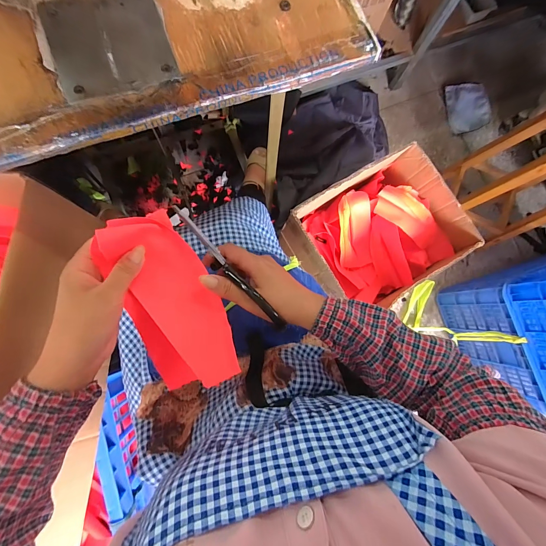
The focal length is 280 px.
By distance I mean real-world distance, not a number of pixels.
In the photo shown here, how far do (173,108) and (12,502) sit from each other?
0.390 m

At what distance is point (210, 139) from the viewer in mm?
1093

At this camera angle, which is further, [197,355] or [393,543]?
[197,355]

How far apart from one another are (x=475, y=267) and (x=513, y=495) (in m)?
1.189

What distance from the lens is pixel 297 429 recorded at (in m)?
0.238

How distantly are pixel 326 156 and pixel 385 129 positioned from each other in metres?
0.314

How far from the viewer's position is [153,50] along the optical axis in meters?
0.327

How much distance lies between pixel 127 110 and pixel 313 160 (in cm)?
90.8

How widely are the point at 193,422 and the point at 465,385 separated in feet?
1.105

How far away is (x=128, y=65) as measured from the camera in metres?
0.319

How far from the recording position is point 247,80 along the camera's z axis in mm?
336

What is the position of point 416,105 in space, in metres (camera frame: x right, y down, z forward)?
(0.646, -0.756, 1.283)

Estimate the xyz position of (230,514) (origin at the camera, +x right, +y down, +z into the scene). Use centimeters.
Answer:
(-2.8, 16.0, 18.9)

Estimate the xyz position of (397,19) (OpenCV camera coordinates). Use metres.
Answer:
(0.464, -0.942, 1.057)

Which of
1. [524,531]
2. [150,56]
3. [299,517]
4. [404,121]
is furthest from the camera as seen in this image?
[404,121]

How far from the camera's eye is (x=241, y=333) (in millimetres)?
467

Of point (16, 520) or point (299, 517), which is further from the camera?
point (16, 520)

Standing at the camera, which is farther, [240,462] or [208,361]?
[208,361]

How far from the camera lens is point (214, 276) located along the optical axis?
0.308m

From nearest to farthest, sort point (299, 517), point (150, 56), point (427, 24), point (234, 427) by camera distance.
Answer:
1. point (299, 517)
2. point (234, 427)
3. point (150, 56)
4. point (427, 24)

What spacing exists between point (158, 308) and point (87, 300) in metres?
0.065

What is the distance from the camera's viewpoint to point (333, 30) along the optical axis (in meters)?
0.358

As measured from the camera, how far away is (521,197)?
122.9 cm
